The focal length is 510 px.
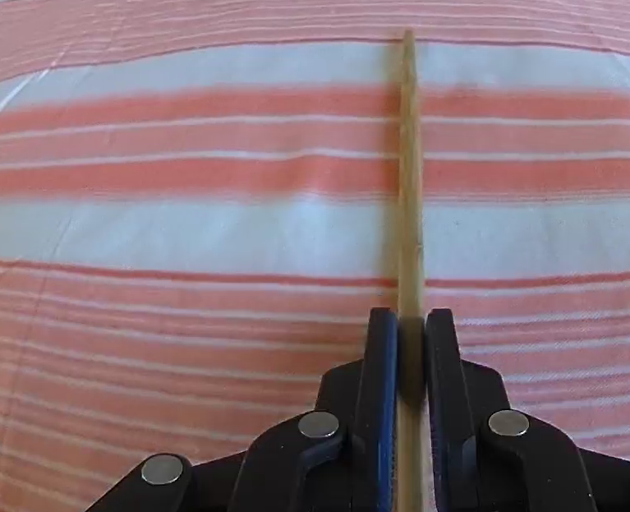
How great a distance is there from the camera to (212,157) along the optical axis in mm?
168

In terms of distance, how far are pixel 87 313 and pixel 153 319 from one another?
0.023 metres

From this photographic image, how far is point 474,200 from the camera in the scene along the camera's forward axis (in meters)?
0.147

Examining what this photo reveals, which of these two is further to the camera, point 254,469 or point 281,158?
point 281,158

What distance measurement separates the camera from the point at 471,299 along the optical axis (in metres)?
0.131

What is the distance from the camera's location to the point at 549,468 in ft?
0.212

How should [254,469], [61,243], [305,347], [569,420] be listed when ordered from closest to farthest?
[254,469], [569,420], [305,347], [61,243]

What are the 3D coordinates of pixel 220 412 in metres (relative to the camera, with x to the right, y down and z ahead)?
(-0.025, 0.040, 0.124)

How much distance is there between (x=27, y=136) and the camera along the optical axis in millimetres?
190

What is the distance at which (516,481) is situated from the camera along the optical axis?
0.068 meters

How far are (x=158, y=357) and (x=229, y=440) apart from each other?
0.031 meters

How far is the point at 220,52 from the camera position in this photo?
20.0cm

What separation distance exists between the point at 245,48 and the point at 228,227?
0.089 meters

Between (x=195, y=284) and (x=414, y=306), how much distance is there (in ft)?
0.203

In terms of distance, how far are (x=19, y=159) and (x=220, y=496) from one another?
17.1 centimetres

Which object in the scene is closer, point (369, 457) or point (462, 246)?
point (369, 457)

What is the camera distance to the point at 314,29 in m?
0.200

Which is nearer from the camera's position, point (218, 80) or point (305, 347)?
point (305, 347)

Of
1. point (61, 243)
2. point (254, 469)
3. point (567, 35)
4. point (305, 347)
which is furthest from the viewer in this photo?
point (567, 35)

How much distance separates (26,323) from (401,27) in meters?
0.181

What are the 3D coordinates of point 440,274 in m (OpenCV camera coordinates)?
(0.034, 0.005, 0.136)

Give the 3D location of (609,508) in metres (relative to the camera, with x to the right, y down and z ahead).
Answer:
(0.042, 0.040, 0.061)

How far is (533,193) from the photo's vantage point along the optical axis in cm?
14.5
